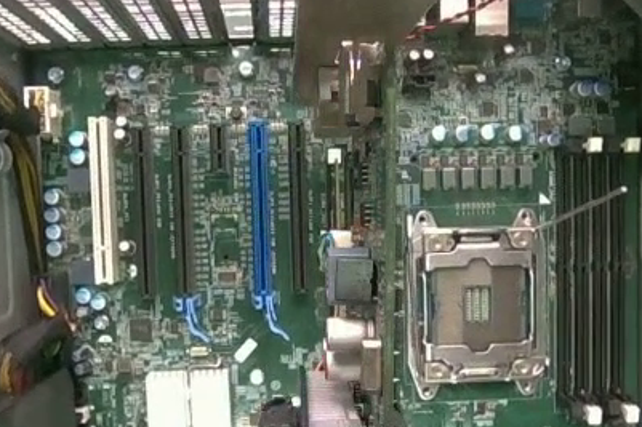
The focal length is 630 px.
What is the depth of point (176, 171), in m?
0.330
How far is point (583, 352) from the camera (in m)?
0.341
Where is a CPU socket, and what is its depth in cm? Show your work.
Pixel: (476, 280)
Edge pixels: (475, 230), (477, 383)
Apparent size = sqrt((477 - 475)**2 + (383 - 230)**2) = 153 px
Actual size ~ 8.3 cm
Distance from the camera = focal length * actual size / apparent size = 630 * 8.3 / 153 = 34.2 cm
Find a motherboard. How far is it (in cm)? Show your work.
Pixel: (412, 258)
Edge pixels: (49, 241), (636, 245)
Apparent size = sqrt((636 - 49)**2 + (245 - 241)**2) = 587 px
Actual size ~ 31.5 cm
Distance from the camera = focal length * actual size / apparent size = 630 * 31.5 / 587 = 33.8 cm
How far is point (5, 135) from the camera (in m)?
0.292
